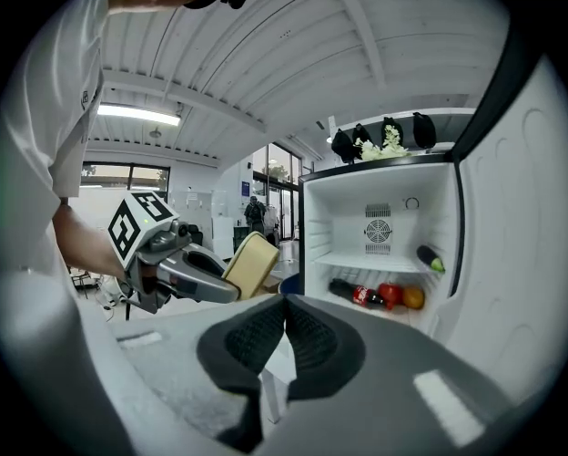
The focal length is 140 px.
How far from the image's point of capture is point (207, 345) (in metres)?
0.04

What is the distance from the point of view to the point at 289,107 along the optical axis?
169.0cm

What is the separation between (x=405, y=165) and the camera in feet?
0.74

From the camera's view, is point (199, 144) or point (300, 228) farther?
point (199, 144)

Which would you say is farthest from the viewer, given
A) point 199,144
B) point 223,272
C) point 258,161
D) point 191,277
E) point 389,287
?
point 258,161

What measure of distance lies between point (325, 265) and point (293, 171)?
6160mm

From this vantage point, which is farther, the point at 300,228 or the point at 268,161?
the point at 268,161

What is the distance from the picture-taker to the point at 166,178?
2596mm

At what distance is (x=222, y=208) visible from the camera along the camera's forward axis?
10.614 ft

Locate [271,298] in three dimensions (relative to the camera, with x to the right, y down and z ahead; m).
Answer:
(-0.010, 0.056, 0.102)

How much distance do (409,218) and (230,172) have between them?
4094 mm

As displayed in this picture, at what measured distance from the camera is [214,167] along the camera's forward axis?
328.2cm

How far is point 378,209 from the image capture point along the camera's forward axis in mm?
437

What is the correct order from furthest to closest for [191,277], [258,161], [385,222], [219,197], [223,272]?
[258,161] → [219,197] → [385,222] → [223,272] → [191,277]

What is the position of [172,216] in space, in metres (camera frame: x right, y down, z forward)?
(-0.159, -0.016, 0.165)

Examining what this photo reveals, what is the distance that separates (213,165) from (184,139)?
103.6 cm

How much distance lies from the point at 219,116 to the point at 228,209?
2328 mm

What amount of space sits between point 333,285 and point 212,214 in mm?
3130

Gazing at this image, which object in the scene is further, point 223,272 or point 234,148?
point 234,148

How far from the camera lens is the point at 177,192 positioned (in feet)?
7.78

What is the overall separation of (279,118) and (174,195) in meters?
2.47

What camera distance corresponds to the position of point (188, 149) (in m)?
2.58

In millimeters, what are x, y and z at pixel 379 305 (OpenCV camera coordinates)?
(298, 246, 348)
